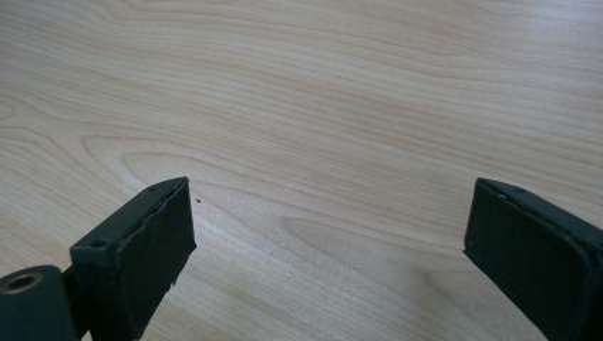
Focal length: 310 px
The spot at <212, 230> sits 12.8cm from the camera.
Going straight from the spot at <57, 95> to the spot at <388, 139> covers 18.6cm.
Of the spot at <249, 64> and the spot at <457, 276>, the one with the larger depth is the spot at <249, 64>.
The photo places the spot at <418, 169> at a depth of 13.7cm.
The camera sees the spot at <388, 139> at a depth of 14.6cm.
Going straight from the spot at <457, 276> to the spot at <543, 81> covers 12.1cm.
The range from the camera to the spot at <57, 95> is 17.6cm.
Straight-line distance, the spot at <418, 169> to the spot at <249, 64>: 11.1cm.
